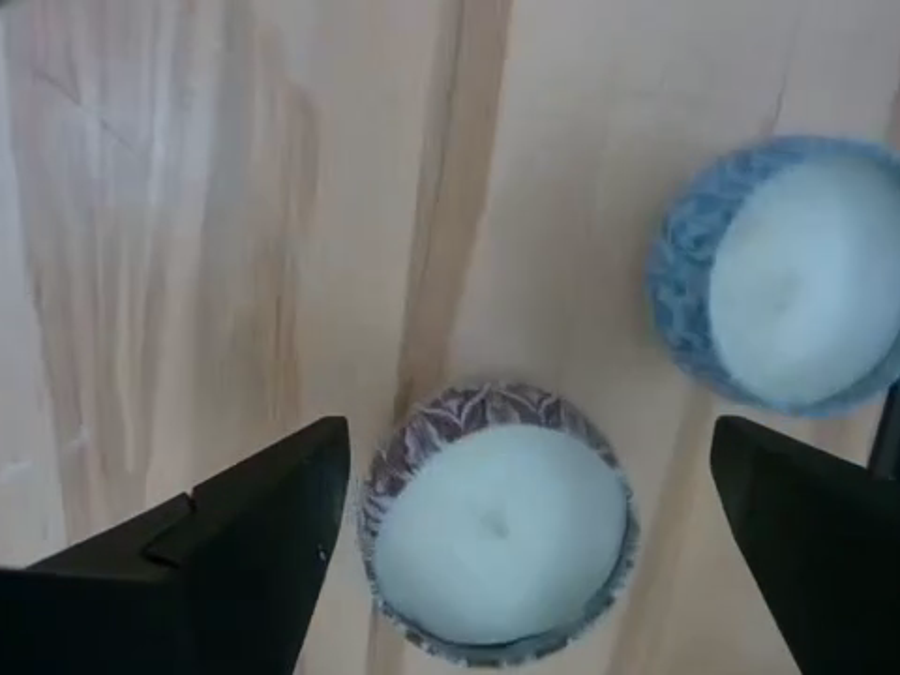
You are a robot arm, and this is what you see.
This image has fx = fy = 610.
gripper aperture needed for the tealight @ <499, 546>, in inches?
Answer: Around 2.6 in.
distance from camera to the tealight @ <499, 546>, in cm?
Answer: Around 14.7 cm.
